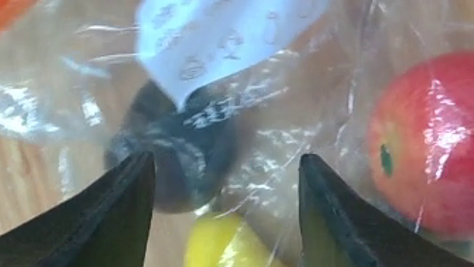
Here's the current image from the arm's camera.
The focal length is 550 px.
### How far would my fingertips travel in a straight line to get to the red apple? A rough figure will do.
11 centimetres

